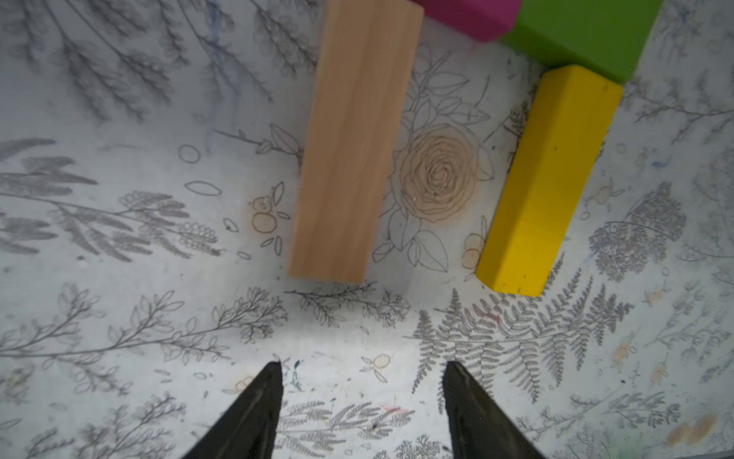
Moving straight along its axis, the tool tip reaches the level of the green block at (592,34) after 5.6 cm.
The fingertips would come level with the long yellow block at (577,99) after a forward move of 5.2 cm.
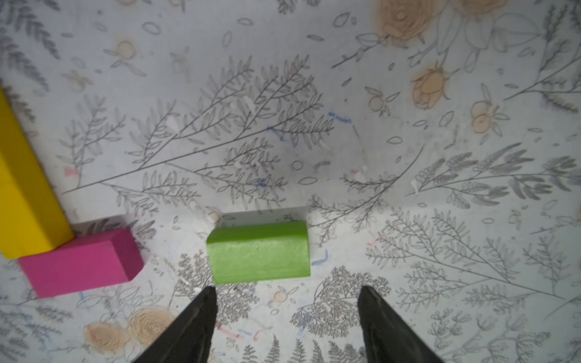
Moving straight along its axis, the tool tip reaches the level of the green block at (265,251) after 2.8 cm.
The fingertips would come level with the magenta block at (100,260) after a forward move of 2.5 cm.
